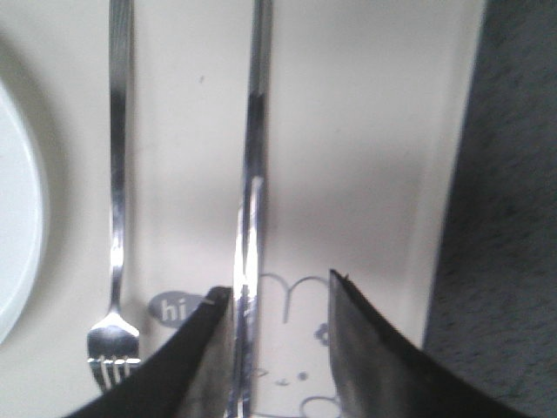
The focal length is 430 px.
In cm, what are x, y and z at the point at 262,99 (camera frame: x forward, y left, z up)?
(19.1, 0.6, 4.4)

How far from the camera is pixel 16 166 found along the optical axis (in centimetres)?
19.0

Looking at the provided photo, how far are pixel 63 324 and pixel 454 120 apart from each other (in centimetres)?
20.5

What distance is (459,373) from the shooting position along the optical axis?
8.21 inches

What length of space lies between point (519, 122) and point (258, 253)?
132 mm

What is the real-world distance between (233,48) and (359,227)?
9.9 cm

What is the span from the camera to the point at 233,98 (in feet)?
0.63

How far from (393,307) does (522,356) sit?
0.07 meters

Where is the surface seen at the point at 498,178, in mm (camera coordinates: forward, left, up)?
(196, -101, 9)

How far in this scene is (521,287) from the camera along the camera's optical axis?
0.665ft

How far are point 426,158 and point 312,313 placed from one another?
0.291 feet

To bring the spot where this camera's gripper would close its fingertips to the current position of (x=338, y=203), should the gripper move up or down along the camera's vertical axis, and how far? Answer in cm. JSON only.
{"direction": "up", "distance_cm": 3.0}

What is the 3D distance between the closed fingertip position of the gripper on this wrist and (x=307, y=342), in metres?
0.10

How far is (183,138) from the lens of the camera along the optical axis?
0.639 ft

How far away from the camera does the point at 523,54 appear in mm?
189

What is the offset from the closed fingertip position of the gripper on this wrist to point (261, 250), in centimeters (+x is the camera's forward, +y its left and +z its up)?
(8.5, 1.0, 0.8)

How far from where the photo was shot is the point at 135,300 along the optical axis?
205 mm

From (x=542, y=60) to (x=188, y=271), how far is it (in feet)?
0.61

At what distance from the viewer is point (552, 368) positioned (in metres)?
0.21

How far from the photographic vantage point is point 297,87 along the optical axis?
0.628 feet

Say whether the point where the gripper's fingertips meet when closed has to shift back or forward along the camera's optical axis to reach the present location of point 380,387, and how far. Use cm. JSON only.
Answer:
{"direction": "back", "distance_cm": 4.5}

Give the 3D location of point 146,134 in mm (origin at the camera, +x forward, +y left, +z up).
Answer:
(195, 59, 29)
